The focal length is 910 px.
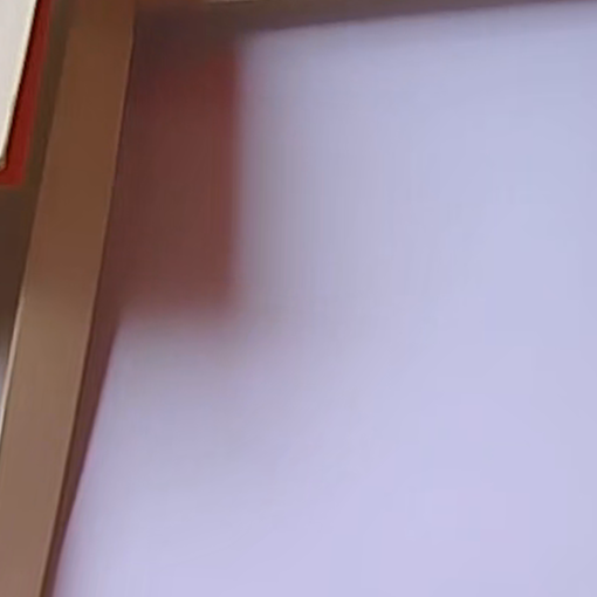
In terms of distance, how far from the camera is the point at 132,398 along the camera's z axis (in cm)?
39.6

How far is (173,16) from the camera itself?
1.505ft

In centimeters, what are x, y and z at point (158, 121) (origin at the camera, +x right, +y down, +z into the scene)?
(-6.5, -8.5, 44.4)

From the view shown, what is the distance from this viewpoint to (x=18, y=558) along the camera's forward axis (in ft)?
1.15

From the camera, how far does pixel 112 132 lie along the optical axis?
1.431 feet

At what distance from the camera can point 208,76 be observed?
17.96 inches

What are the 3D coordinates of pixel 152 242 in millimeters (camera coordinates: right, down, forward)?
(-64, -26, 422)

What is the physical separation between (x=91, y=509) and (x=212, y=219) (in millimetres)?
139

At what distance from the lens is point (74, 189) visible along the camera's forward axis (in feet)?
1.37

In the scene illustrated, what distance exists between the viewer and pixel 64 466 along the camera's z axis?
37.5 centimetres

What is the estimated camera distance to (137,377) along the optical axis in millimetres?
400

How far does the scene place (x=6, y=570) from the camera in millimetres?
345

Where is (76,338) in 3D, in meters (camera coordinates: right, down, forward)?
(-0.090, 0.016, 0.394)
